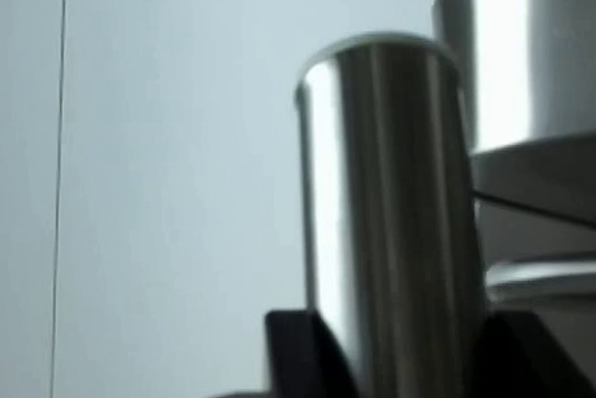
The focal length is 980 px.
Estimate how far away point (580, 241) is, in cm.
37.1
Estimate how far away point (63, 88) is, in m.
0.628
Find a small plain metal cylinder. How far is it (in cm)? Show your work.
Position in the image: (390, 209)
Edges: (308, 283), (480, 262)
Apparent size = sqrt((480 - 308)^2 + (283 - 262)^2) = 173 px
True size ≈ 2.8 cm
Distance from the camera = focal length * true size / apparent size = 980 * 2.8 / 173 = 15.9 cm
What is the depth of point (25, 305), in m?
0.635
